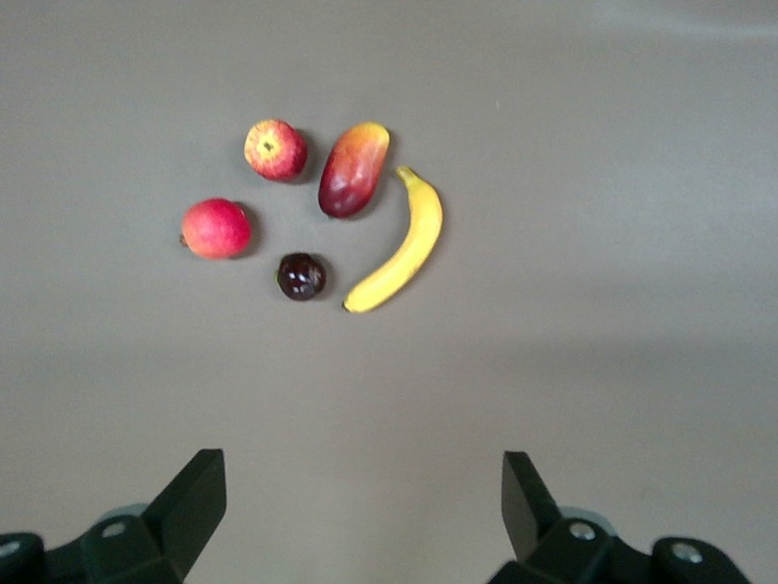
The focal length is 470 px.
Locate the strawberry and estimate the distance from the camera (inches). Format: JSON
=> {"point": null, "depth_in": null}
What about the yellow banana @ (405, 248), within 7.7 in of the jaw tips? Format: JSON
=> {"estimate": false}
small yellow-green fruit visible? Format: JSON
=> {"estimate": false}
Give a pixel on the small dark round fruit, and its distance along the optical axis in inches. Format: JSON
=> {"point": [300, 278], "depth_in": 22}
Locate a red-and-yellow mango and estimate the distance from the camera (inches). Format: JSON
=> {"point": [353, 168], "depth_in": 21}
